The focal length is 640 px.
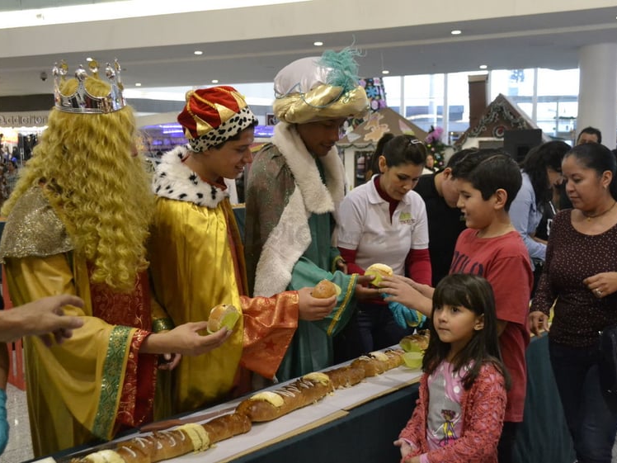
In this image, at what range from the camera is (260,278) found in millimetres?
2221

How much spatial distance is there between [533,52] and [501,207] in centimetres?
878

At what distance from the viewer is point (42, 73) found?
38.0 ft

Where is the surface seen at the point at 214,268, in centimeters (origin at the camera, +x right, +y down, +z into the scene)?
(-28, 11, 194)

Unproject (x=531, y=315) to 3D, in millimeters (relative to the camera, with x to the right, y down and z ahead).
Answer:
(878, 331, 2534)

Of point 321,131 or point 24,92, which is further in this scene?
point 24,92

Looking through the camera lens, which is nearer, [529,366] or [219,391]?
[219,391]

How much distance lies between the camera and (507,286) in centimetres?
203

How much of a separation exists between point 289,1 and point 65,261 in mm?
7461

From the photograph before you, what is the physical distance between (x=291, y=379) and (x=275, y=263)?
0.45 metres

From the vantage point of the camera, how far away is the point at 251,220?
2.32 metres

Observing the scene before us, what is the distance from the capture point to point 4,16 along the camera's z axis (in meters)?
9.93

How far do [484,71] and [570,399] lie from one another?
11286 millimetres

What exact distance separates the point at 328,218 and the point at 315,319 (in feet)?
1.63

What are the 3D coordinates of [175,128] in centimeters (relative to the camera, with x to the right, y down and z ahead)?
(-310, -240, 1494)

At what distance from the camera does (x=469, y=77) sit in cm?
1158

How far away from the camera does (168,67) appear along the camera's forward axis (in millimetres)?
11044

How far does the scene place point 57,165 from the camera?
1760 mm

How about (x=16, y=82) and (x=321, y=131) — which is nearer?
(x=321, y=131)

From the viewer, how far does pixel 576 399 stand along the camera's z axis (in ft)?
8.14

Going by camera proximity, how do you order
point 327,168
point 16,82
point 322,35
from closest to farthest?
point 327,168
point 322,35
point 16,82

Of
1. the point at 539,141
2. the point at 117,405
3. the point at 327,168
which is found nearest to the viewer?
the point at 117,405

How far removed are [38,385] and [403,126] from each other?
804 centimetres
